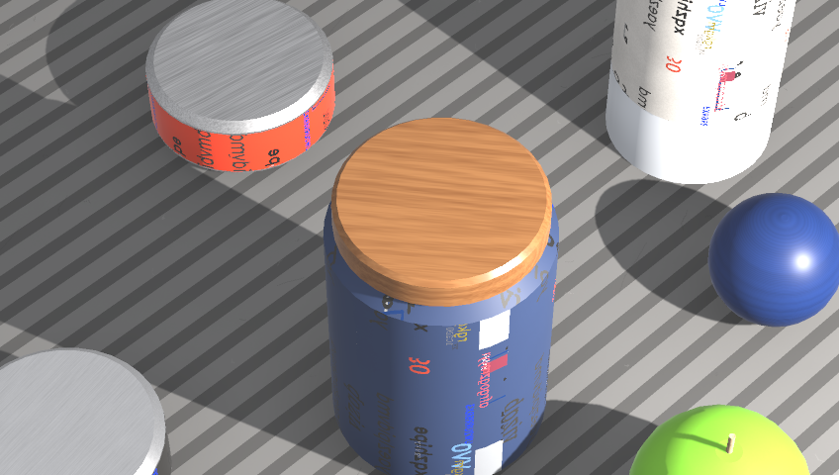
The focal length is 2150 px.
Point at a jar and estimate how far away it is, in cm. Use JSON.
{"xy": [440, 297], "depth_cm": 77.1}
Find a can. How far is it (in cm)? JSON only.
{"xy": [240, 84], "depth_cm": 96.1}
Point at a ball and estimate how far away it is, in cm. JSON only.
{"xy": [775, 259], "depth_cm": 88.0}
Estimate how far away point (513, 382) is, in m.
0.82
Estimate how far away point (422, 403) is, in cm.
81.9
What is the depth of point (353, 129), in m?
0.99
